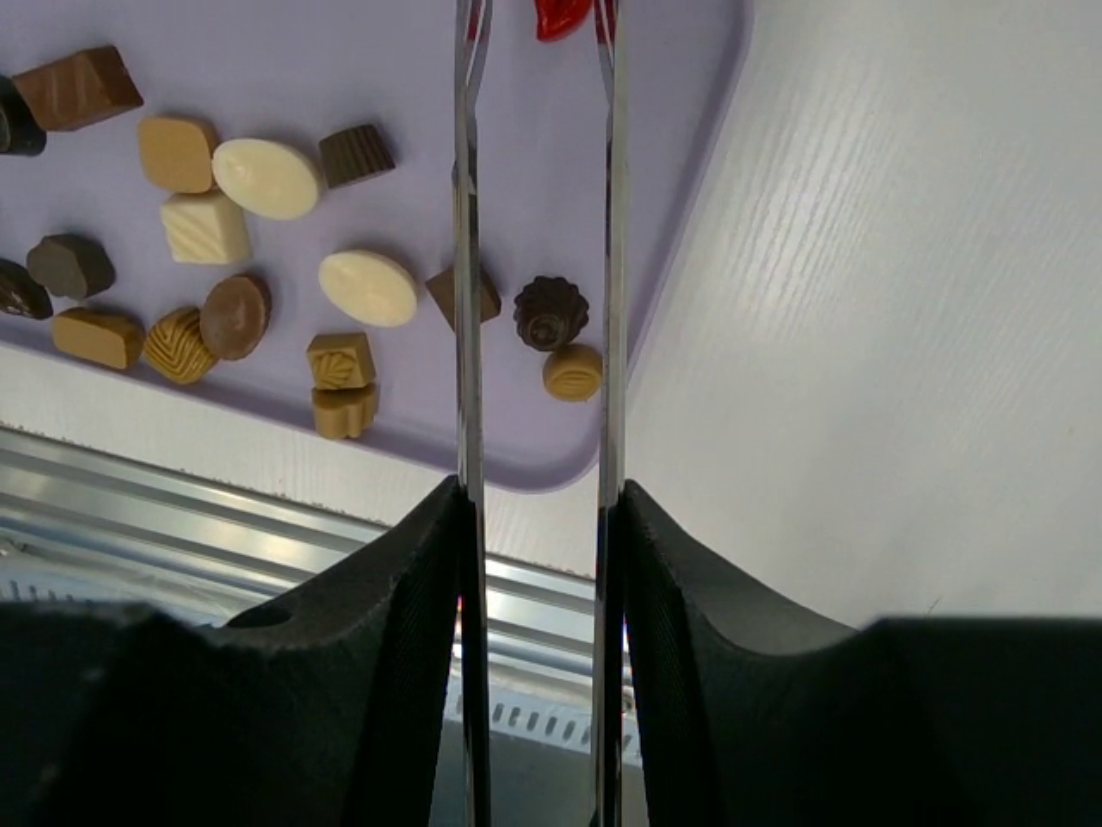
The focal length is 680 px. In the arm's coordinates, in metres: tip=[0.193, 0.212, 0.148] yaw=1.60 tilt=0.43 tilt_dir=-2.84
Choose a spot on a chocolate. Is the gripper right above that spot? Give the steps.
Chocolate: pixel (553, 310)
Where the gripper would land: (587, 315)
Offset right in the picture: about -0.012 m
Offset up in the picture: about 0.004 m
Picture right, in the arm's axes = (cos(yaw), sin(yaw)) = (cos(1.60), sin(1.60)) = (-0.029, 1.000)
Picture up, in the arm's axes = (-sin(yaw), cos(yaw)) = (-1.000, -0.029)
Move = offset right * picture right + offset up * picture up = -0.012 * (-0.029, 1.000) + 0.004 * (-1.000, -0.029) = (-0.004, -0.012) m
New position = tip + move = (0.193, 0.212) + (-0.004, -0.012) = (0.189, 0.200) m
Length of the move = sqrt((-0.004)^2 + (-0.012)^2) = 0.013 m
Lined up (within 0.02 m)? 0.013 < 0.02, so yes
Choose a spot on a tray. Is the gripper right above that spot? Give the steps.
Tray: pixel (293, 73)
Where the gripper would land: (587, 315)
Offset right in the picture: about -0.107 m
Offset up in the picture: about 0.085 m
Picture right, in the arm's axes = (cos(yaw), sin(yaw)) = (cos(1.60), sin(1.60)) = (-0.029, 1.000)
Picture up, in the arm's axes = (-sin(yaw), cos(yaw)) = (-1.000, -0.029)
Move = offset right * picture right + offset up * picture up = -0.107 * (-0.029, 1.000) + 0.085 * (-1.000, -0.029) = (-0.082, -0.109) m
New position = tip + move = (0.193, 0.212) + (-0.082, -0.109) = (0.111, 0.103) m
Length of the move = sqrt((-0.082)^2 + (-0.109)^2) = 0.136 m
Lined up (within 0.02 m)? 0.136 >= 0.02, so no
